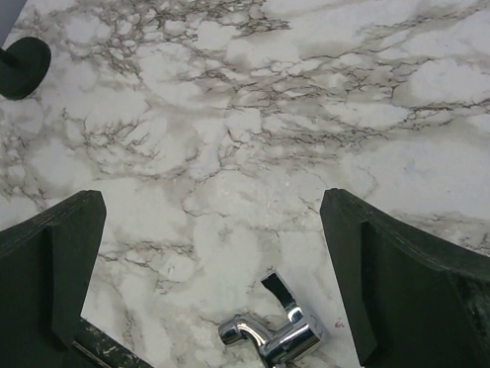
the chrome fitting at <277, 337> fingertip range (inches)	8
